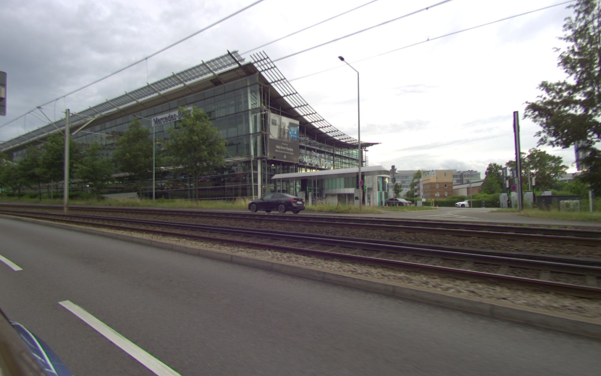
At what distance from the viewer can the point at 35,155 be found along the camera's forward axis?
63.1 m

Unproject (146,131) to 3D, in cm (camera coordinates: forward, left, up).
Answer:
(4520, 2133, 762)

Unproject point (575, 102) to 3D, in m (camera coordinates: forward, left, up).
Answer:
(18.20, -15.31, 4.61)

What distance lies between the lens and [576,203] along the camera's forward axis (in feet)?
110

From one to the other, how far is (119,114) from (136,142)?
31242 mm

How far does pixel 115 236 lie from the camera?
1046 cm

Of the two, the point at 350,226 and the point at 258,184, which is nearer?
the point at 350,226

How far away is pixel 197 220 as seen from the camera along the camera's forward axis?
15236 mm

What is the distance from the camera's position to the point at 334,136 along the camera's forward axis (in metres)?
66.8

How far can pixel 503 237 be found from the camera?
8209 mm

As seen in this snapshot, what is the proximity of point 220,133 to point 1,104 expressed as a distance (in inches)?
799

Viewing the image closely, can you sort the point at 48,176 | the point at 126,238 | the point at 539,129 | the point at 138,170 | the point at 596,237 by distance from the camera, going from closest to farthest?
the point at 596,237 → the point at 126,238 → the point at 539,129 → the point at 138,170 → the point at 48,176

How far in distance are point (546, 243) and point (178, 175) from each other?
122ft

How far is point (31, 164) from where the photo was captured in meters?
62.4

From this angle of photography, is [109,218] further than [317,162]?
No

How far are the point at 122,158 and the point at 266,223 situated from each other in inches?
1499

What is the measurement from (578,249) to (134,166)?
46612 mm

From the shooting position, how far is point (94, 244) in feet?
29.6

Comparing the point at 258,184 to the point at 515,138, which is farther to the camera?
the point at 258,184

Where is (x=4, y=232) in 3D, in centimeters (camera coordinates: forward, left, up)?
(1261, 1140, -165)

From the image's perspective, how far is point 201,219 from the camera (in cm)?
1540

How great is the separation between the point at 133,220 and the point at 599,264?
18670 millimetres

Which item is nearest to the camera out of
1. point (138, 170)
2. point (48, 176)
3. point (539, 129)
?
point (539, 129)
